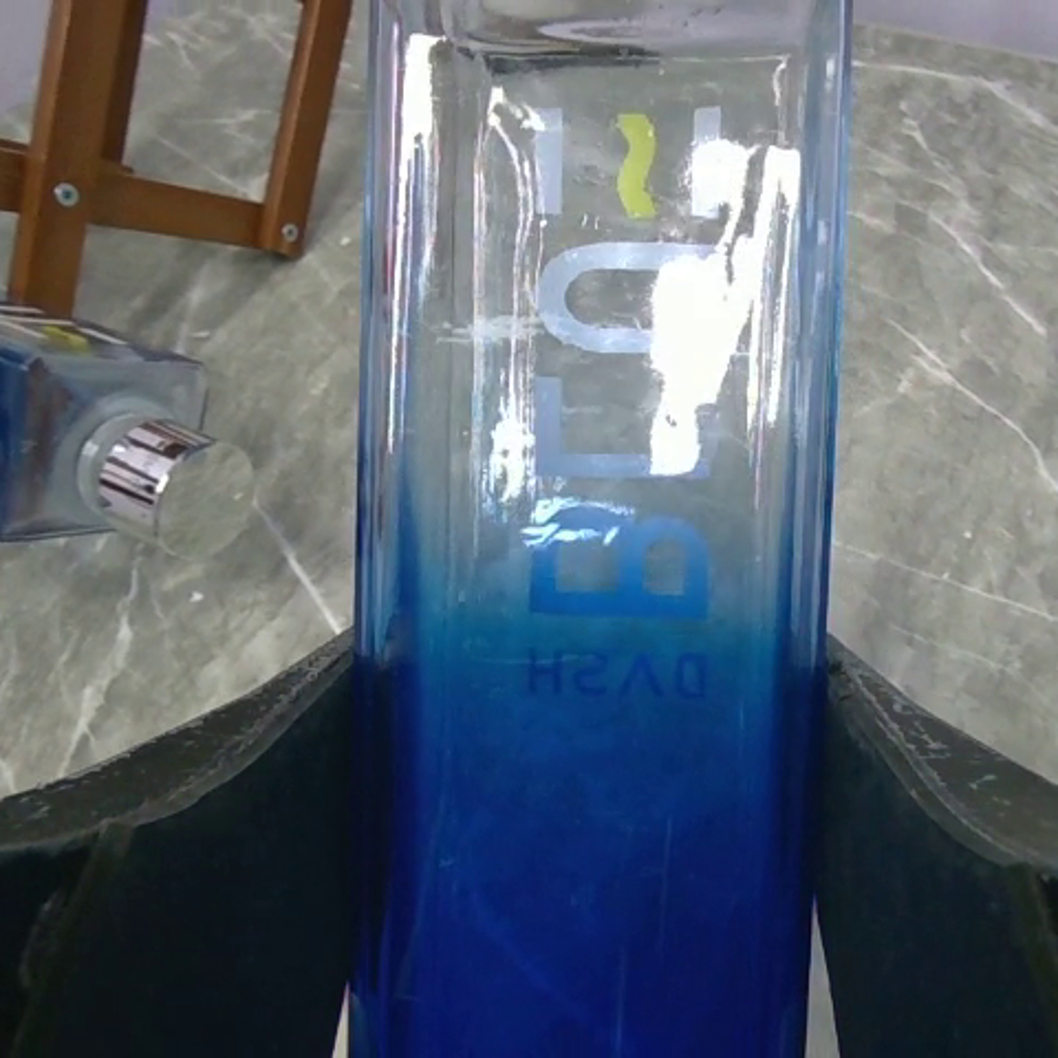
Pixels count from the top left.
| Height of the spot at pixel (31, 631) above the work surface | 0.0 inches |
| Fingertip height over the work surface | 5.1 inches |
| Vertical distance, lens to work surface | 10.2 inches |
